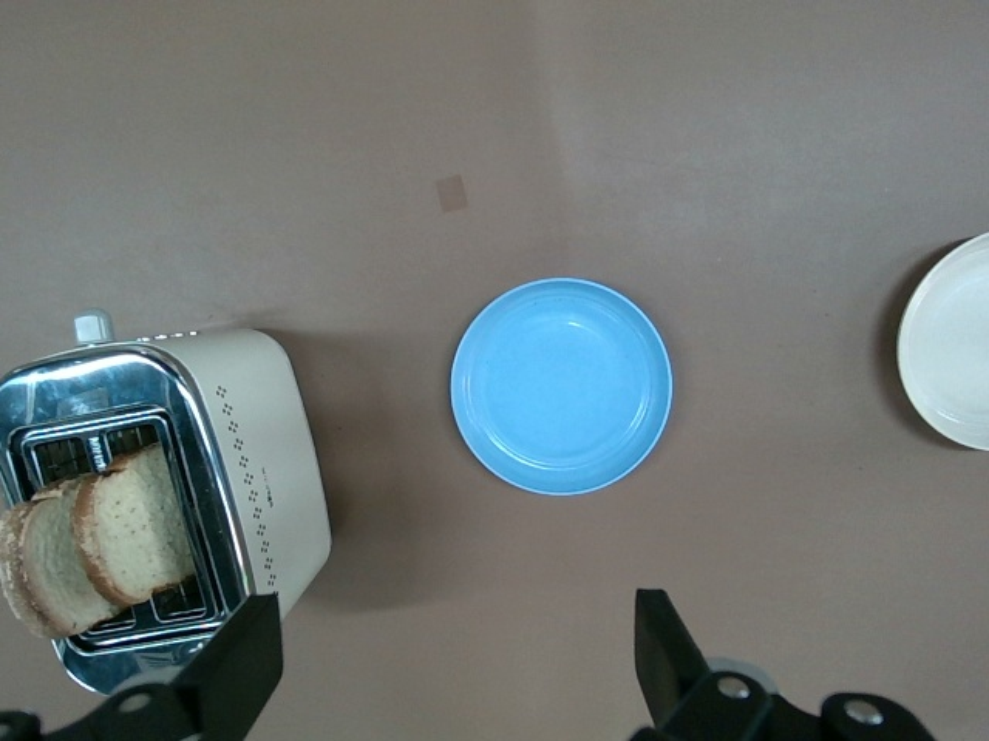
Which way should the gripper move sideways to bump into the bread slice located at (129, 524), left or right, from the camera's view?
Left
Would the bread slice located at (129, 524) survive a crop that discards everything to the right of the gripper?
Yes
